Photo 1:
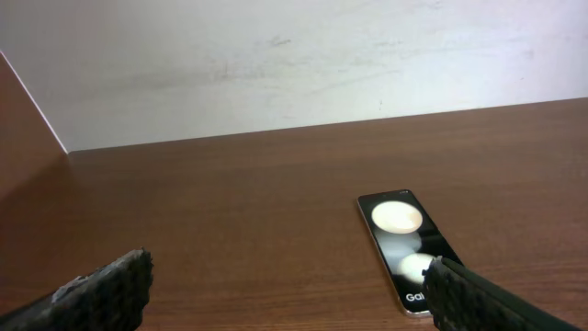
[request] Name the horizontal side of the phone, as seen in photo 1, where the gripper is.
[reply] left
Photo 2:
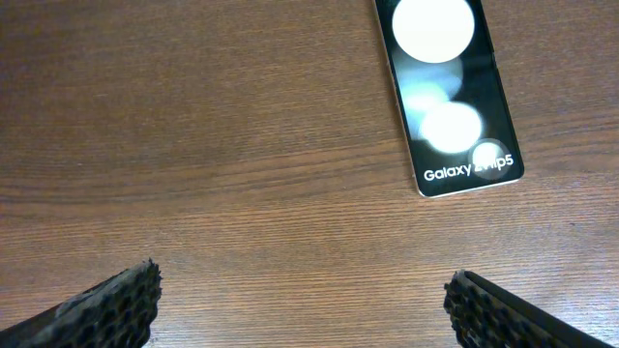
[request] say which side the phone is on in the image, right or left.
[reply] right
